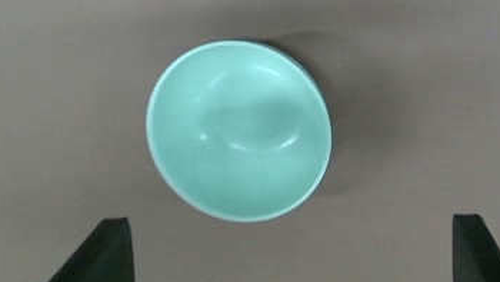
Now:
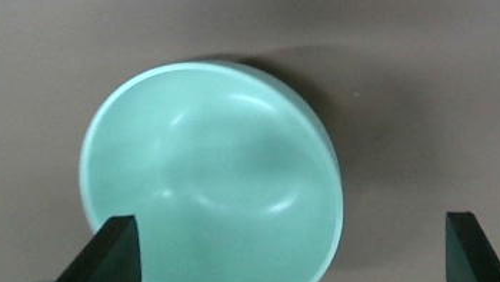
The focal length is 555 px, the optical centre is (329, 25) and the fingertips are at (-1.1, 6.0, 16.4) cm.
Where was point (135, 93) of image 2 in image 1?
[187, 63]
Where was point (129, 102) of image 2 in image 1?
[182, 69]
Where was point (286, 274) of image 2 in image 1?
[288, 189]
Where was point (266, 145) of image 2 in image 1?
[276, 102]
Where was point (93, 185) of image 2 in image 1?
[156, 127]
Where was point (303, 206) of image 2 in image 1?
[301, 145]
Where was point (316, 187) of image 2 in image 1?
[311, 132]
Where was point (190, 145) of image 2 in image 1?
[221, 102]
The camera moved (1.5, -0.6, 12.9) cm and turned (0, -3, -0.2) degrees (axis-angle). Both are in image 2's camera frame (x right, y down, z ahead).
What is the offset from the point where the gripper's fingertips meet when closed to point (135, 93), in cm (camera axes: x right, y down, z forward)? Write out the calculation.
In image 1: (187, 63)
Lens distortion: small
With the camera's turn undone = (187, 63) rotated by (0, 3, 0.2) degrees = (217, 62)
Shift in x = 217 - 135 = 82 px
Pixels from centre = 217 - 329 = -112 px
Depth = (focal length · move right - pixels from centre · move ahead) / shift = (555 · 1.5 - (-112) · 12.9) / 82 = (832.5 - (-1444.8)) / 82 = 2277.3 / 82 = 27.8 cm
Right of the camera = (x - centre x) · depth / focal length = (135 - 329) · 27.8 / 555 = -9.7 cm
Down from the camera = (y - centre y) · depth / focal length = (93 - 25) · 27.8 / 555 = 3.4 cm
From the fingertips = (right, down, depth) - fingertips = (-9.7, 3.4, 27.8) - (-1.1, 6.0, 16.4) = (-8.6, -2.6, 11.4) cm
Between the fingers? no
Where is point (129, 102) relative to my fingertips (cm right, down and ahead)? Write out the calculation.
In image 1: (182, 69)
Lens distortion: small
With the camera's turn undone = (182, 69) rotated by (0, 3, 0.2) degrees = (213, 68)
Shift in x = 213 - 129 = 84 px
Pixels from centre = 213 - 329 = -116 px
Depth = (focal length · move right - pixels from centre · move ahead) / shift = (555 · 1.5 - (-116) · 12.9) / 84 = (832.5 - (-1496.4)) / 84 = 2328.9 / 84 = 27.7 cm
Right of the camera = (x - centre x) · depth / focal length = (129 - 329) · 27.7 / 555 = -10.0 cm
Down from the camera = (y - centre y) · depth / focal length = (102 - 25) · 27.7 / 555 = 3.8 cm
From the fingertips = (right, down, depth) - fingertips = (-10.0, 3.8, 27.7) - (-1.1, 6.0, 16.4) = (-8.9, -2.2, 11.3) cm
Between the fingers? no
